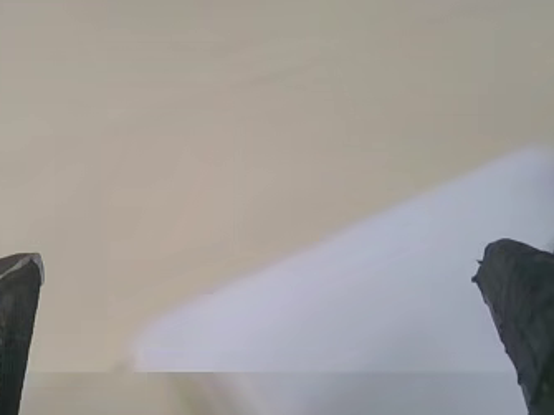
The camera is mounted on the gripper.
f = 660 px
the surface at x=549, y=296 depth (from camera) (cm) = 8.6
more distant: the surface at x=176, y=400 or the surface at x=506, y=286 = surface at x=176, y=400
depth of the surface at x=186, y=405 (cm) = 18.0
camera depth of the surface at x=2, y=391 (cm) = 7.9
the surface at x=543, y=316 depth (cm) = 8.8
